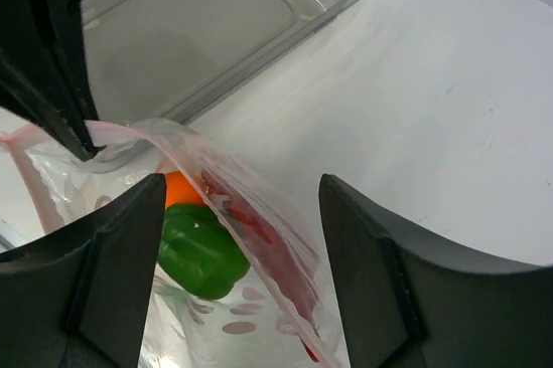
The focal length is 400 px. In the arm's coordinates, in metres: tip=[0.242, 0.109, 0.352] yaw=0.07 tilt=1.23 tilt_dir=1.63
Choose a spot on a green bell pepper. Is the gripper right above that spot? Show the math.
Green bell pepper: pixel (202, 252)
Going straight down, the gripper lands at: (235, 248)
Error right in the image ≈ -0.030 m
Error up in the image ≈ -0.013 m
Image right, in the arm's axes = (cos(yaw), sin(yaw)) = (cos(0.07), sin(0.07)) = (0.998, 0.070)
Image up, in the arm's axes = (-sin(yaw), cos(yaw)) = (-0.070, 0.998)
Move = error right × image right + error up × image up = -0.030 × (0.998, 0.070) + (-0.013) × (-0.070, 0.998) = (-0.029, -0.015) m
Goal = tip + move = (0.242, 0.109) + (-0.029, -0.015) = (0.213, 0.094) m
Distance to move = √((-0.029)² + (-0.015)²) = 0.033 m
Lined up (within 0.02 m)? 0.033 ≥ 0.02, so no
